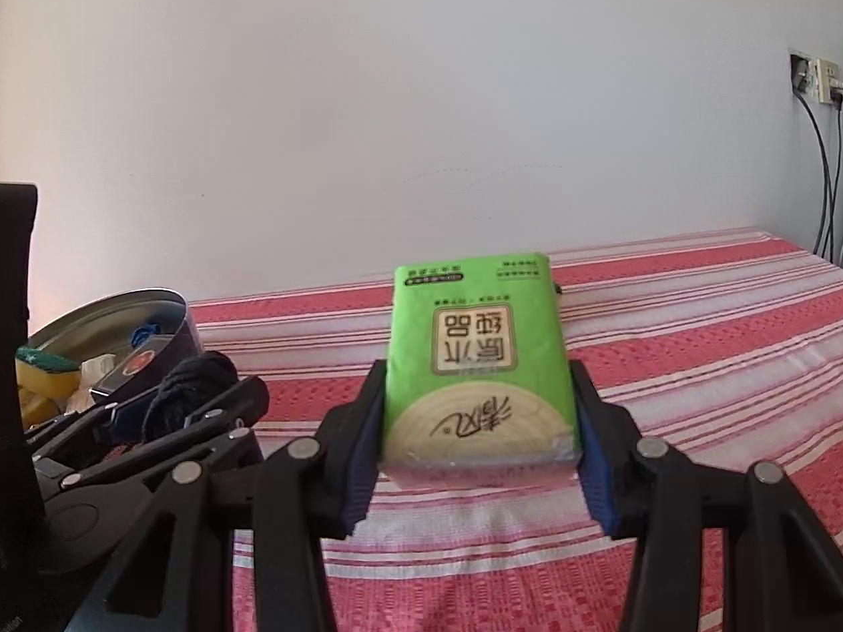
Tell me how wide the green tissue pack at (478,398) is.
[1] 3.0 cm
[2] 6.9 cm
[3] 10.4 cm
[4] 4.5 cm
4
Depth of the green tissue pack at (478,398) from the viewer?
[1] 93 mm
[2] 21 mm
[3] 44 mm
1
